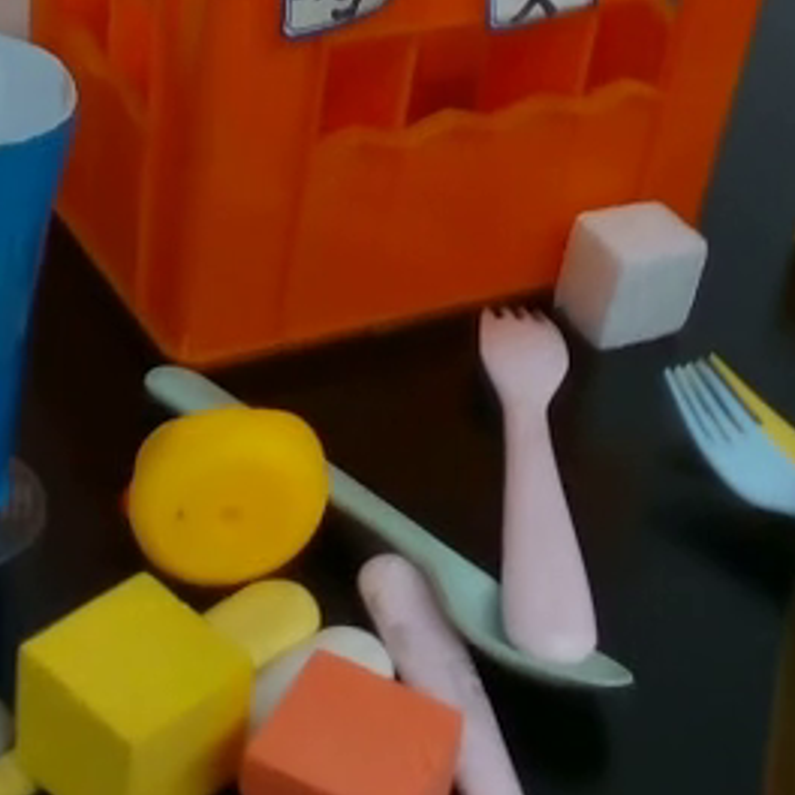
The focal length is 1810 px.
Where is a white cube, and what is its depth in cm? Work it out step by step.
Position in the image: (630, 272)
Endpoints: (610, 348), (650, 203)
Size in pixels = sqrt((650 - 610)**2 + (348 - 203)**2) = 150 px
Physical size ~ 4.8 cm
Depth = focal length * physical size / size in pixels = 1810 * 4.8 / 150 = 57.9 cm
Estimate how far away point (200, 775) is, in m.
0.387
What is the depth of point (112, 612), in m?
0.395
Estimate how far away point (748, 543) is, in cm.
49.3
